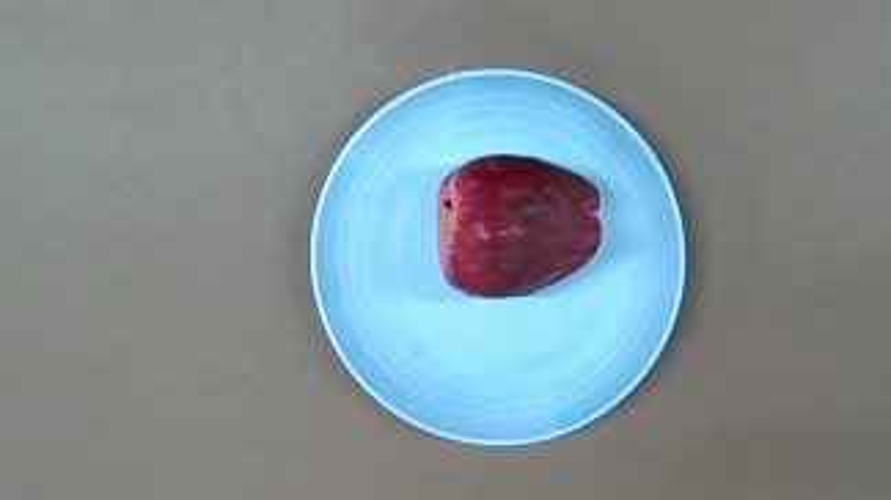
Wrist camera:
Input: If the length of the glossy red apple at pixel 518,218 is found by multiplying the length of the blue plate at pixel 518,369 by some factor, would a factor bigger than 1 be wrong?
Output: Yes.
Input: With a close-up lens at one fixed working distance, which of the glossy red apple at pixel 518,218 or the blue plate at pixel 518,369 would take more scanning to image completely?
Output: The blue plate.
